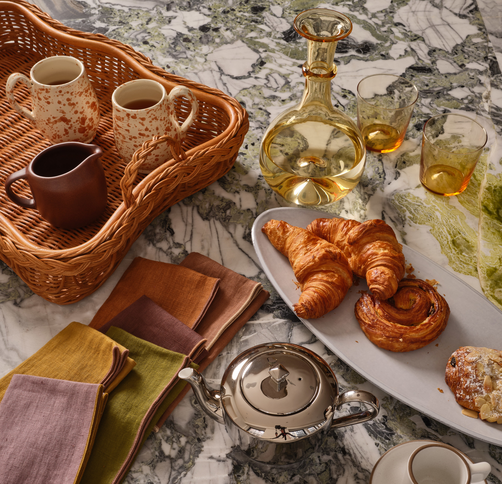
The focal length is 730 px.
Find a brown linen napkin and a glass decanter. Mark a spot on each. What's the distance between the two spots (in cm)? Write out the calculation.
Brown linen napkin: at (222, 311), depth: about 101.1 cm
Glass decanter: at (315, 126), depth: about 109.1 cm
Gap across the image: about 30.1 cm
Depth gap = 109.1 - 101.1 = 8.0 cm
Total distance = sqrt(gap across the image^2 + depth gap^2) = sqrt(30.1^2 + 8.0^2) = 31.1 cm
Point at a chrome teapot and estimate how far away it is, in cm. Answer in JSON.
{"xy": [277, 402], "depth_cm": 79.8}
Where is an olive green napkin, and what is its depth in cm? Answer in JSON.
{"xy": [133, 407], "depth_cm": 90.4}
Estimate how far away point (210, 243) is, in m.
1.11
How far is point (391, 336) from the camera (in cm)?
93.5
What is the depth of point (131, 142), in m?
1.09
